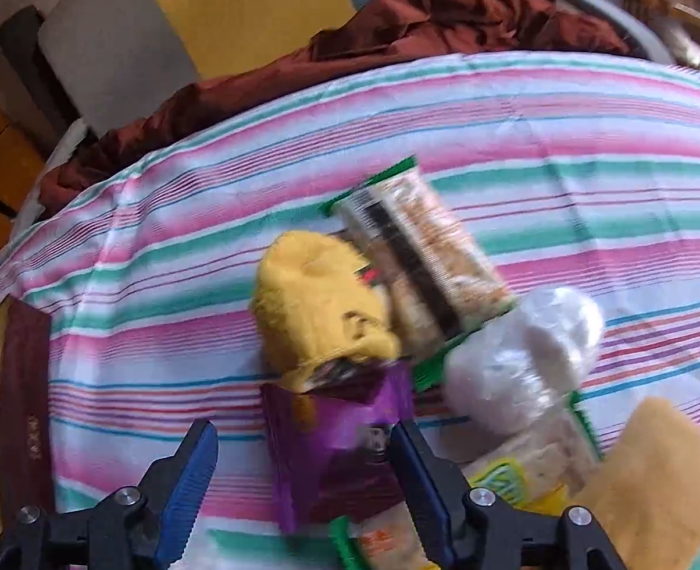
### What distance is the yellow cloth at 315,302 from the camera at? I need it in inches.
The depth is 4.5in.

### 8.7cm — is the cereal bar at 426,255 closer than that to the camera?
no

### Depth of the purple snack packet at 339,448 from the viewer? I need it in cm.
Close to 11.2cm.

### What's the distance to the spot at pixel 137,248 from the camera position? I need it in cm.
24.8cm or so.

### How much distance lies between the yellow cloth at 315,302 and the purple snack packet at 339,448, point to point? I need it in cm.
Approximately 5.0cm.

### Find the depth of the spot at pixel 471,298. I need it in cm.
14.2cm from the camera.

